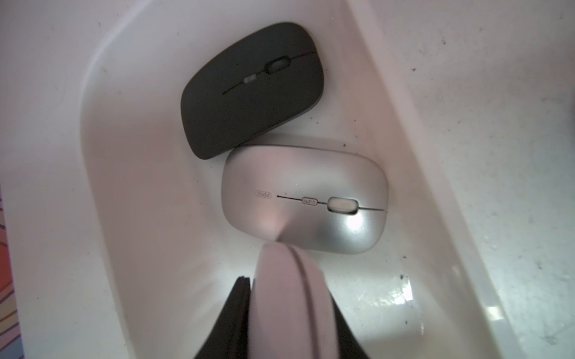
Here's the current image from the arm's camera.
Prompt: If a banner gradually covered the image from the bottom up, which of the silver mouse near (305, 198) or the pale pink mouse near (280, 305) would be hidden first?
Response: The pale pink mouse.

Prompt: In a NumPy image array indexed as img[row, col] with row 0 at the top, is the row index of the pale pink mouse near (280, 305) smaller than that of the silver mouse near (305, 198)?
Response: No.

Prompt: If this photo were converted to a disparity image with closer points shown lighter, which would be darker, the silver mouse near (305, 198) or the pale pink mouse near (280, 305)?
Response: The silver mouse.

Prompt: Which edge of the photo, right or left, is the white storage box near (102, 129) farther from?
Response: Right.

